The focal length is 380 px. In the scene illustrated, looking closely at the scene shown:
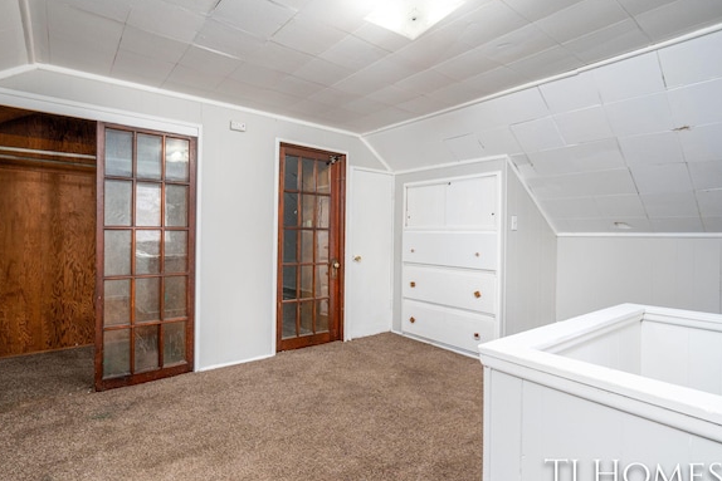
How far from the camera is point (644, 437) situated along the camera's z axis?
89 centimetres

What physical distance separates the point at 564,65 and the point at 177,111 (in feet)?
9.49

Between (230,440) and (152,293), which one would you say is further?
(152,293)

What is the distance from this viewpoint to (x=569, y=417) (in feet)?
3.31

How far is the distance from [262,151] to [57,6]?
180 centimetres

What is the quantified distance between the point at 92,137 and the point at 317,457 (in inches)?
146

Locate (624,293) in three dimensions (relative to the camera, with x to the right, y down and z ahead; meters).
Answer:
(2.44, 0.49, 3.65)

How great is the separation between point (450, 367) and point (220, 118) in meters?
3.00

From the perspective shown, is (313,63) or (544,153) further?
(544,153)

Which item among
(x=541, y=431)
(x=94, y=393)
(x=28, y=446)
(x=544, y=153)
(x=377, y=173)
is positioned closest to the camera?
(x=541, y=431)

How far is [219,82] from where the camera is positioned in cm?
287

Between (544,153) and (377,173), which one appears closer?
(544,153)

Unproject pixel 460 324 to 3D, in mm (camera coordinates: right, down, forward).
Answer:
(992, 839, 3853)

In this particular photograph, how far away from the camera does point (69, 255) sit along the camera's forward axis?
3663mm

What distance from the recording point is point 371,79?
2.80m

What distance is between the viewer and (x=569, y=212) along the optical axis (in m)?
3.77

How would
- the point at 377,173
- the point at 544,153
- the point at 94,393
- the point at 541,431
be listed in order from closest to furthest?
the point at 541,431
the point at 94,393
the point at 544,153
the point at 377,173

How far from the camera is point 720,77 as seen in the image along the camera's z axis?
7.33ft

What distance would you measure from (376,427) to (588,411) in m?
1.60

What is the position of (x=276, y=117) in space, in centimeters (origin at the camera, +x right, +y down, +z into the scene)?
(-82, -118, 363)

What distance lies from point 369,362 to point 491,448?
241cm

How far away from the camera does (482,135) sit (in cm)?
345

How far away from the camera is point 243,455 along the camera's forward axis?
202 centimetres
